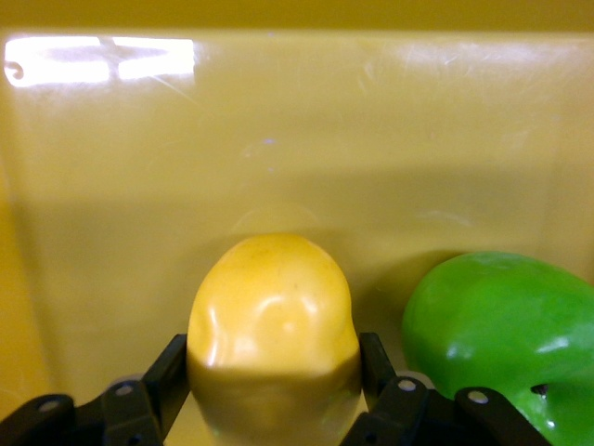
Is distance camera to the spot at pixel 139,95 smaller than 3 inches?
Answer: no
Is distance camera to the spot at pixel 368,113 smaller than 4 inches?
Answer: no
Is distance camera to the spot at pixel 442,354 smaller than 3 inches?
Answer: no
Is distance camera to the spot at pixel 353,35 smaller than 3.1 inches?
Answer: no
Is distance camera to the spot at pixel 325,138 smaller than 9 inches?
Answer: yes
